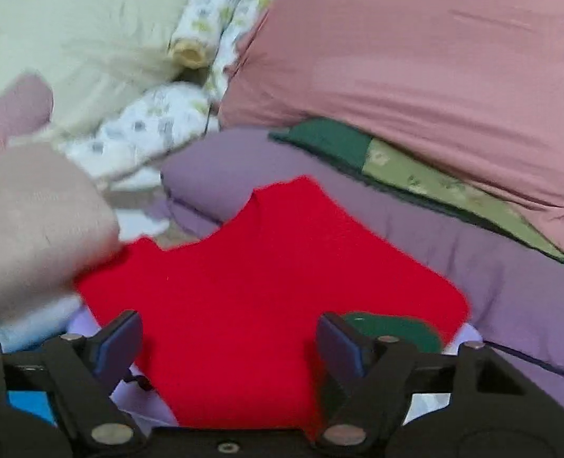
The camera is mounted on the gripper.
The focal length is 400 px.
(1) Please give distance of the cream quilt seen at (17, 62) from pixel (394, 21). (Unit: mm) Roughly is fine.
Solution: 546 millimetres
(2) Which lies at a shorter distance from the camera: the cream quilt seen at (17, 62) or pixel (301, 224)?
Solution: Pixel (301, 224)
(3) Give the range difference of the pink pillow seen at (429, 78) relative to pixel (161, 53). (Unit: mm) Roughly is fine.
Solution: -176 millimetres
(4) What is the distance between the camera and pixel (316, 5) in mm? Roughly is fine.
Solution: 567 millimetres
